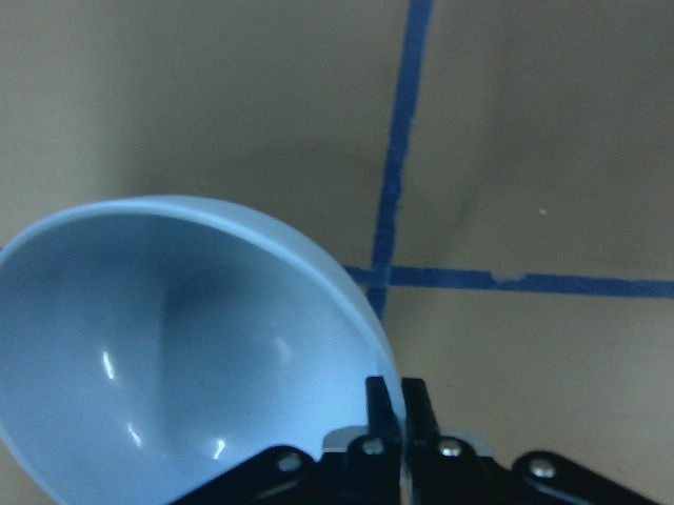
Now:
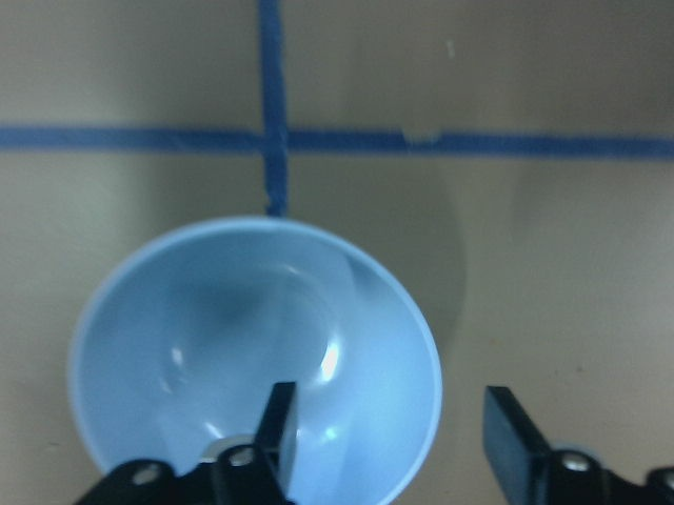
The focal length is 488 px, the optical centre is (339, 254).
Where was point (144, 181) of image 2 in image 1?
hidden
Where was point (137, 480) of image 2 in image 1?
on the gripper
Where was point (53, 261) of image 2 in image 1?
hidden
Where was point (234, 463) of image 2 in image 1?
on the gripper
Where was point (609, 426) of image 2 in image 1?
out of view
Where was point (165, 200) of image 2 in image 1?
hidden
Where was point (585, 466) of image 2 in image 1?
on the gripper
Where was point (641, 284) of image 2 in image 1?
out of view
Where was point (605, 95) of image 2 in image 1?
out of view
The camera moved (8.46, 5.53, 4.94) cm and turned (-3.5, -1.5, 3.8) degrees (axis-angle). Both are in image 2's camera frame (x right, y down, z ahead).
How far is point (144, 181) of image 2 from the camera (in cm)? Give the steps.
In image 1: hidden, so can't triangulate
Estimated depth ≈ 20.0 cm
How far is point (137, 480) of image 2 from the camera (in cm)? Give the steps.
In image 1: it moves with the camera, so can't triangulate
Estimated depth ≈ 10.0 cm
